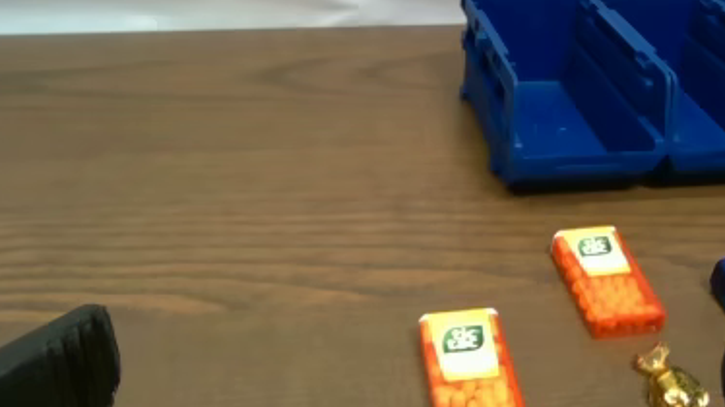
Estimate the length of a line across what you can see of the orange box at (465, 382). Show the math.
Actual size ≈ 3.9 cm
Edges: (429, 389), (514, 374)
Apparent size = sqrt((514 - 429)^2 + (389 - 374)^2) = 86 px
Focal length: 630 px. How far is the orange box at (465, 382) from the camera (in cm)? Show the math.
Depth = focal length * actual size / apparent size = 630 * 3.9 / 86 = 28.6 cm
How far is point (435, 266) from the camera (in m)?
0.348
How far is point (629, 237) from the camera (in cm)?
37.1
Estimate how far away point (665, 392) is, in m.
0.276
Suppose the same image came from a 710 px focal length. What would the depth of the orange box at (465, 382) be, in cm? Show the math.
Depth = focal length * actual size / apparent size = 710 * 3.9 / 86 = 32.2 cm
